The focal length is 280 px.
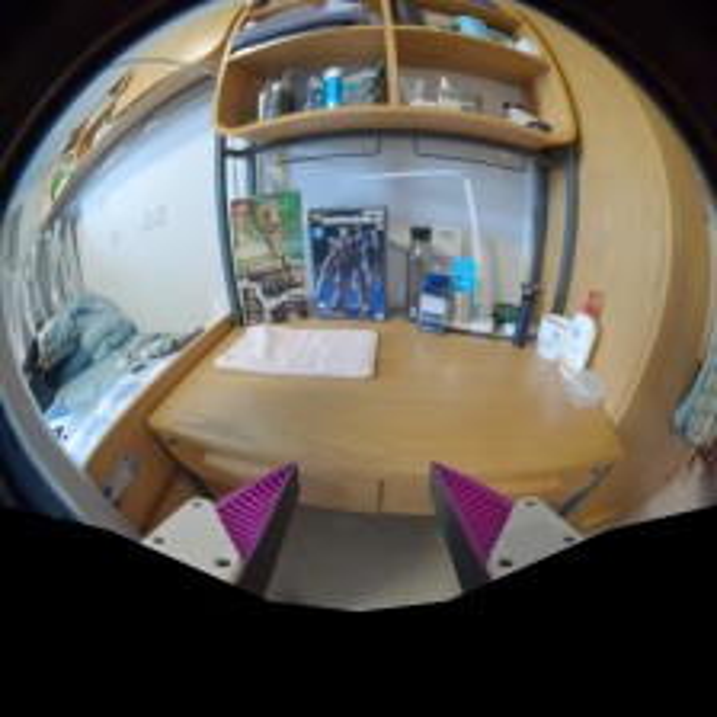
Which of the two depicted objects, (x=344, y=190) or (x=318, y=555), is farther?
(x=318, y=555)

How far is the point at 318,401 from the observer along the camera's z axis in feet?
1.60

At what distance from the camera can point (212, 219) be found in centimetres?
82.8

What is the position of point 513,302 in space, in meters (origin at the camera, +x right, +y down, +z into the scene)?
(0.519, -0.185, 0.827)

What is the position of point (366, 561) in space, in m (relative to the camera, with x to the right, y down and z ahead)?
(0.029, 0.804, 0.885)

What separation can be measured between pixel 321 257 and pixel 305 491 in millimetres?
543

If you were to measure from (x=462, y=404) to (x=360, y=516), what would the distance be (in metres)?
0.88

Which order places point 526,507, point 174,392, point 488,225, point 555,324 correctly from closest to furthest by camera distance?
point 526,507, point 174,392, point 555,324, point 488,225

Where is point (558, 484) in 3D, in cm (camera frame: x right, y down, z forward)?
(31.6, 20.2, 32.1)

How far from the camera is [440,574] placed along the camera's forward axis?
2.634 ft

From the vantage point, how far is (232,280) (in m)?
0.70

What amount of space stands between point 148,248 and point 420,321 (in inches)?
47.00

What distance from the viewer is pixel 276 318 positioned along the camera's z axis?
77.5 cm

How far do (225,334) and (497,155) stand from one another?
3.179 ft

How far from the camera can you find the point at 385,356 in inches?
23.95

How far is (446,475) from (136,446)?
0.58 m

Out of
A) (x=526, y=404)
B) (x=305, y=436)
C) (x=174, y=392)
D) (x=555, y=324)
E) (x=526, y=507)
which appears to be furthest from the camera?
(x=555, y=324)

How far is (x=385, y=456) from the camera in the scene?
1.249 ft

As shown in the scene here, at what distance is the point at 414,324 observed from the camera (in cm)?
74.2

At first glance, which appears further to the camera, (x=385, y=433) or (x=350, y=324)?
(x=350, y=324)

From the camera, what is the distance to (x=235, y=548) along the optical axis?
2.70 inches

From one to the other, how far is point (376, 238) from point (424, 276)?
0.507 feet

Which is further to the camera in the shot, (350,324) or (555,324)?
(350,324)
